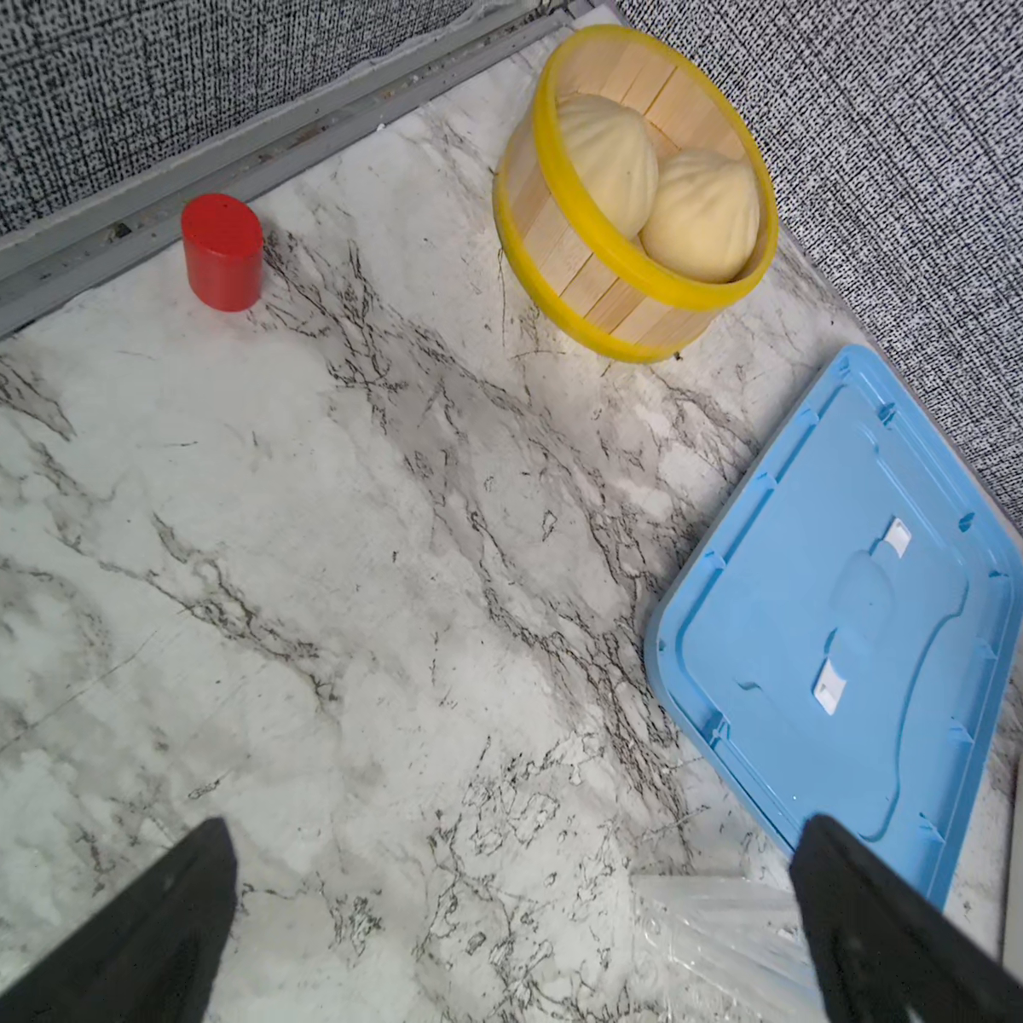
Question: Set the gripper width for the red cup: how wide is it?
Answer: 3.1 centimetres

Question: From the camera, how far is the red cup?
Answer: 22.8 centimetres

